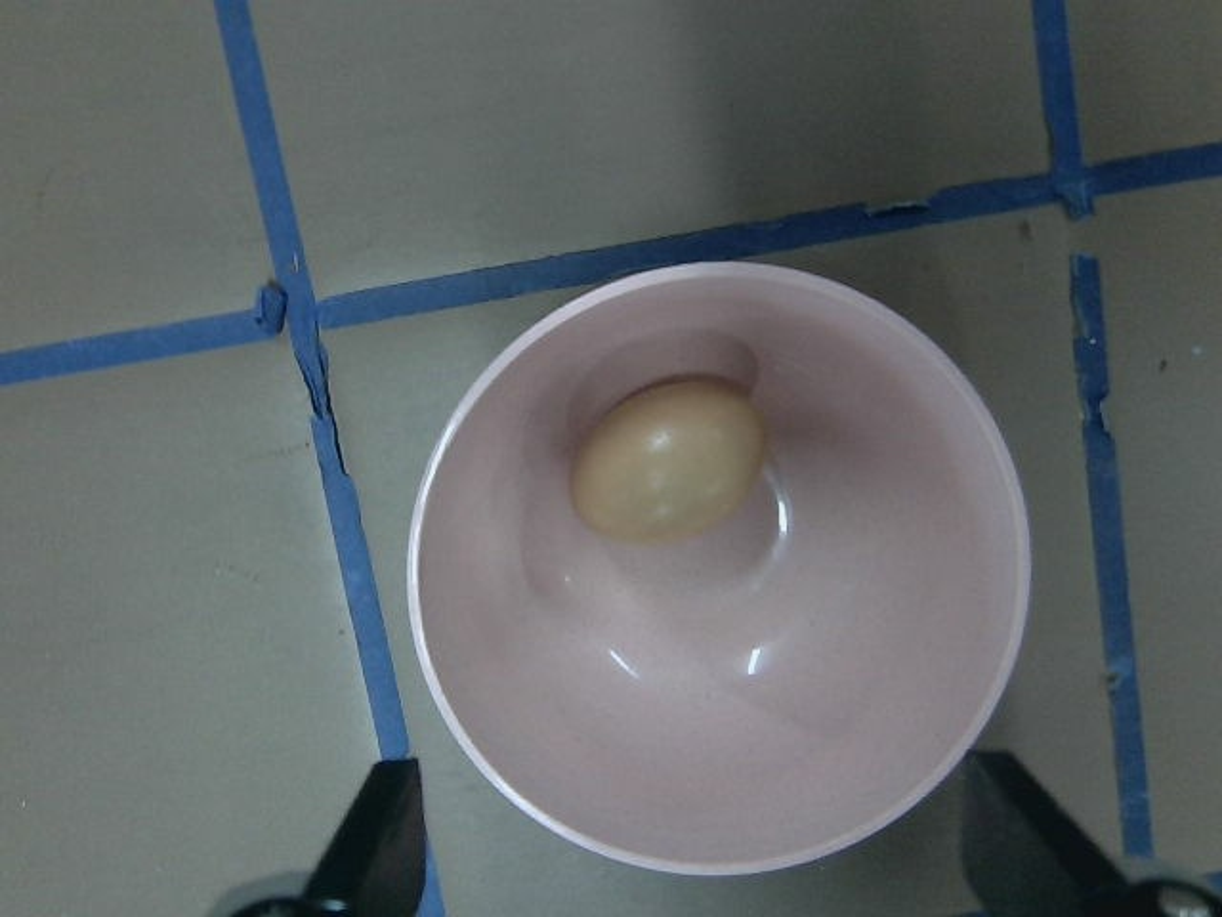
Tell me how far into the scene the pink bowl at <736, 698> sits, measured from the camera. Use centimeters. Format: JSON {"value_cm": 26.7}
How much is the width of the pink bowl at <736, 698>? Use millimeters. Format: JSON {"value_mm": 146}
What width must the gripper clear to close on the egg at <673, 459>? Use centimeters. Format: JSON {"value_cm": 5.9}
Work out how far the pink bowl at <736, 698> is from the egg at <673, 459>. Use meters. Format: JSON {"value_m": 0.078}
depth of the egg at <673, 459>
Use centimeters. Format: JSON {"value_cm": 24.4}
